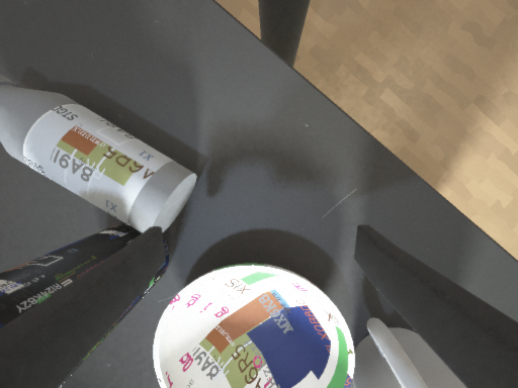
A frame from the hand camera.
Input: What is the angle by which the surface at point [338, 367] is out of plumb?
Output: About 25°
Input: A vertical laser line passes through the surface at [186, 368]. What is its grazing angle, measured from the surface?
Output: About 39°
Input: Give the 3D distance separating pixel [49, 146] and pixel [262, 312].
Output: About 176 mm
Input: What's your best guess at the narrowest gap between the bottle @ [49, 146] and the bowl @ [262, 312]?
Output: About 36 mm
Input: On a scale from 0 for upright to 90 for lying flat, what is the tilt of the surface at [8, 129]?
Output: About 84°
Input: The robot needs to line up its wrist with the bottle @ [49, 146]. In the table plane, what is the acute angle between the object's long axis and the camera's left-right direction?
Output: About 31°
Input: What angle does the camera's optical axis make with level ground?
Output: About 82°
